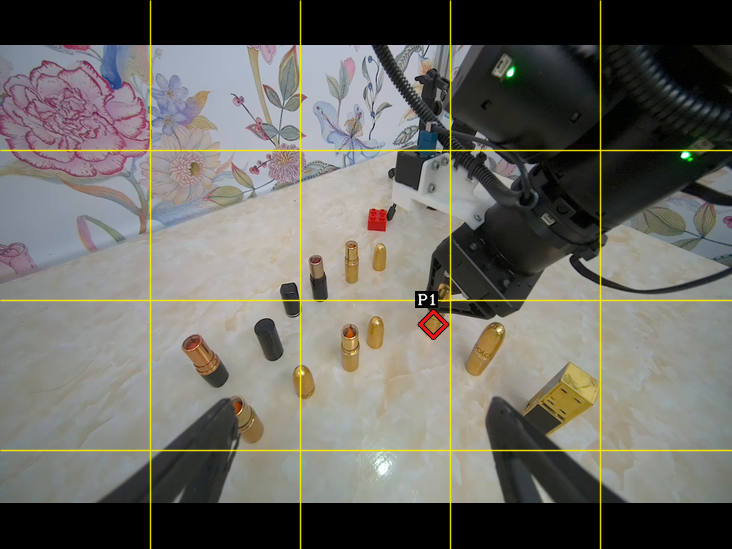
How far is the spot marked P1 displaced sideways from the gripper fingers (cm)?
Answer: right: 8.2
